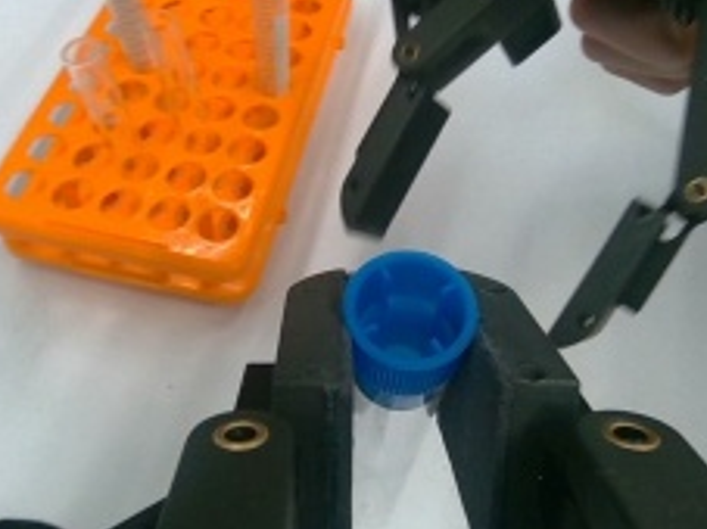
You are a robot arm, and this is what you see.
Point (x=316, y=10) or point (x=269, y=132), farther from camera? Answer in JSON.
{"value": "point (x=316, y=10)"}
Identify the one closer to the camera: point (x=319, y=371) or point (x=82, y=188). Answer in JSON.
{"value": "point (x=319, y=371)"}
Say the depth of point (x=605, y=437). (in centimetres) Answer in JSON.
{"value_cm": 7}
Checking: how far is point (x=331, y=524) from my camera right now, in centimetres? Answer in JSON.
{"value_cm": 8}
